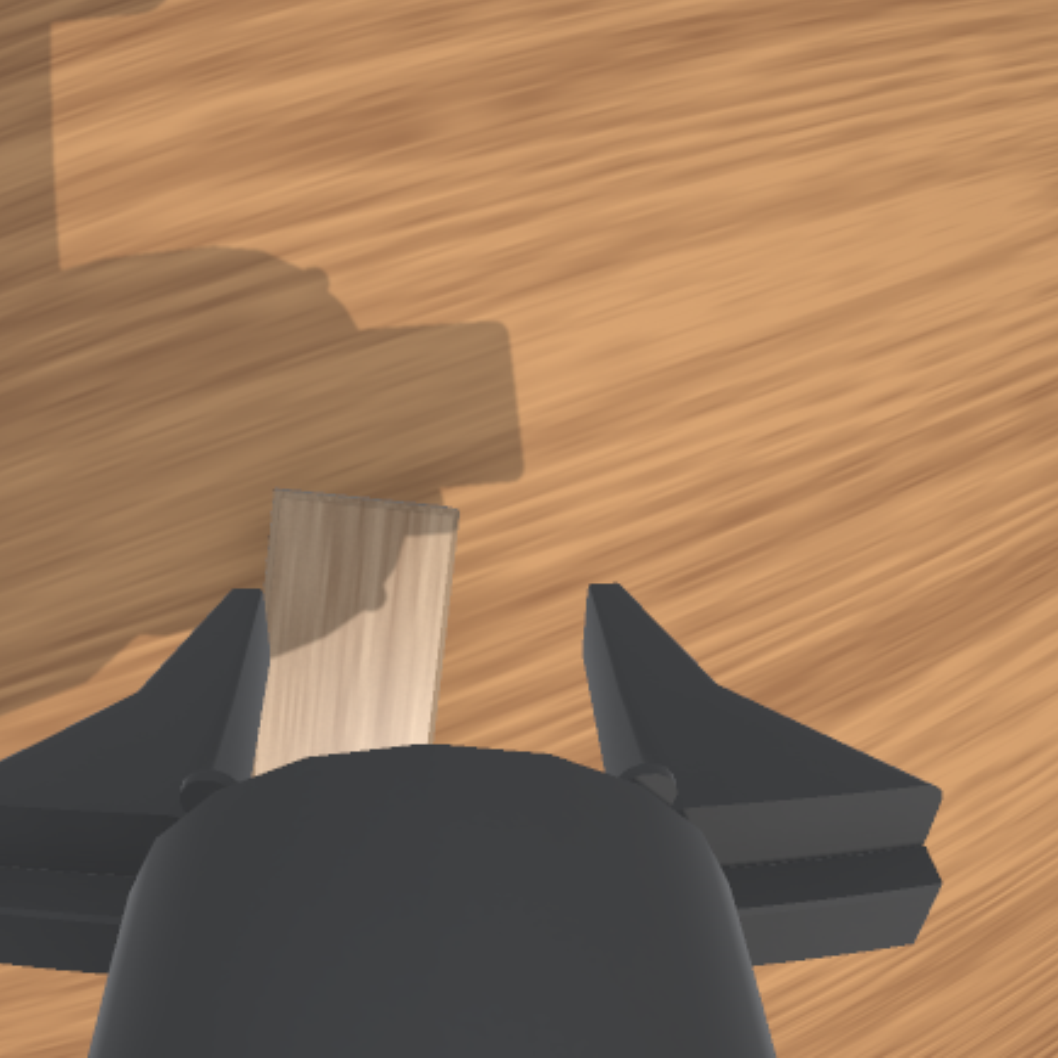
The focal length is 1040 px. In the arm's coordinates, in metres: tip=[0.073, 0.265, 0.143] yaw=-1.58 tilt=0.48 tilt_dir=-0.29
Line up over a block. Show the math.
Block: at (353, 623)
Where the gripper would land: (380, 575)
Offset right in the picture ≈ -0.005 m
Offset up in the picture ≈ -0.008 m
Picture right, in the arm's axes = (cos(yaw), sin(yaw)) = (cos(-1.58), sin(-1.58)) = (-0.009, -1.000)
Picture up, in the arm's axes = (-sin(yaw), cos(yaw)) = (1.000, -0.009)
Move = offset right × picture right + offset up × picture up = -0.005 × (-0.009, -1.000) + (-0.008) × (1.000, -0.009) = (-0.008, 0.005) m
Target = tip + move = (0.073, 0.265) + (-0.008, 0.005) = (0.065, 0.270) m
Distance to move = √((-0.008)² + 0.005²) = 0.009 m
Lined up before the move (within 0.02 m)? 0.009 < 0.02, so yes
